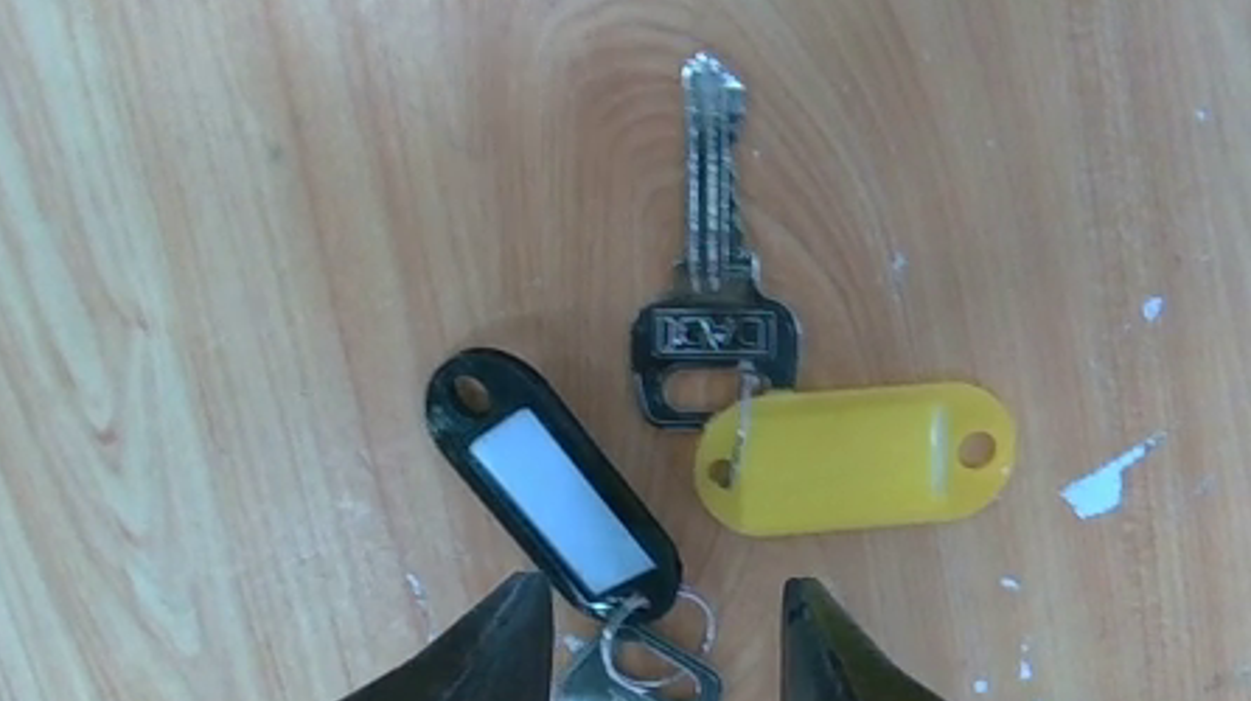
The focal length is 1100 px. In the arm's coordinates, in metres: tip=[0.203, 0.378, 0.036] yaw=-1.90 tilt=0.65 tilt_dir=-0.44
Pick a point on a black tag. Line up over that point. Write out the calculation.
Black tag: pixel (548, 478)
Going straight down, the gripper lands at: (658, 572)
Offset right in the picture ≈ -0.016 m
Offset up in the picture ≈ 0.015 m
Picture right, in the arm's axes = (cos(yaw), sin(yaw)) = (cos(-1.90), sin(-1.90)) = (-0.323, -0.946)
Picture up, in the arm's axes = (-sin(yaw), cos(yaw)) = (0.946, -0.323)
Move = offset right × picture right + offset up × picture up = -0.016 × (-0.323, -0.946) + 0.015 × (0.946, -0.323) = (0.019, 0.010) m
New position = tip + move = (0.203, 0.378) + (0.019, 0.010) = (0.222, 0.388) m
Length of the move = √(0.019² + 0.010²) = 0.021 m
Lined up already (within 0.02 m)? 0.021 ≥ 0.02, so no
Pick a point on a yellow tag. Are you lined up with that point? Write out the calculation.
Yellow tag: pixel (856, 455)
Going straight down, the gripper lands at: (658, 572)
Offset right in the picture ≈ 0.030 m
Offset up in the picture ≈ 0.018 m
Picture right, in the arm's axes = (cos(yaw), sin(yaw)) = (cos(-1.90), sin(-1.90)) = (-0.323, -0.946)
Picture up, in the arm's axes = (-sin(yaw), cos(yaw)) = (0.946, -0.323)
Move = offset right × picture right + offset up × picture up = 0.030 × (-0.323, -0.946) + 0.018 × (0.946, -0.323) = (0.007, -0.034) m
New position = tip + move = (0.203, 0.378) + (0.007, -0.034) = (0.210, 0.344) m
Length of the move = √(0.007² + (-0.034)²) = 0.035 m
Lined up (within 0.02 m)? 0.035 ≥ 0.02, so no
